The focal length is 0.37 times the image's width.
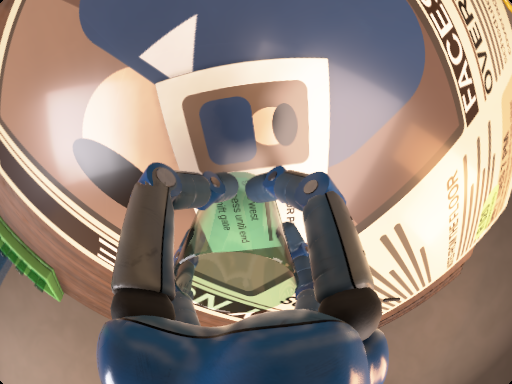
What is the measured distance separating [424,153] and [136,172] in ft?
1.159

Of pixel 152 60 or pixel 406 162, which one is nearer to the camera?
pixel 152 60

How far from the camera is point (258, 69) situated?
0.132 metres

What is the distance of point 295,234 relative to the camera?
14.6 cm

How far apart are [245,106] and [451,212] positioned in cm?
44.8

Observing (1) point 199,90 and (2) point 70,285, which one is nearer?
(1) point 199,90

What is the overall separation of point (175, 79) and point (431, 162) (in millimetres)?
322

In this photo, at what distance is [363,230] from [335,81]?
0.209m

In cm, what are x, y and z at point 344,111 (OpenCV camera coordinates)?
(8.3, -7.5, 15.5)

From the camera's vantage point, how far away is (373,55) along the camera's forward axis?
12.2cm

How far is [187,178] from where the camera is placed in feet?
0.273

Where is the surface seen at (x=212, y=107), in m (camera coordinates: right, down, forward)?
(-0.037, -0.072, 0.149)

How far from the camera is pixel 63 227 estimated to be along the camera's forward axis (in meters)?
0.232

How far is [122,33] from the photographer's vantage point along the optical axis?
0.327ft

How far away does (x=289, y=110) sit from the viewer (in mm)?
153

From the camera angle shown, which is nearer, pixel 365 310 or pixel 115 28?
pixel 365 310

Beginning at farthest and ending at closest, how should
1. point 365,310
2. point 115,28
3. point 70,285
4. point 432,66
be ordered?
point 70,285 → point 432,66 → point 115,28 → point 365,310

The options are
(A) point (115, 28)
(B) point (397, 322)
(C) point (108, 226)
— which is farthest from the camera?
(B) point (397, 322)

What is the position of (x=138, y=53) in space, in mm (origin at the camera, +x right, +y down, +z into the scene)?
(-104, -122, 115)

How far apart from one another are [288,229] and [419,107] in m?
0.203

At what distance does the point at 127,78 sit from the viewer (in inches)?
4.97

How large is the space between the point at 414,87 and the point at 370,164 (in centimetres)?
10.6

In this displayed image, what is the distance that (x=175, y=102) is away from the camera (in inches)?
5.64
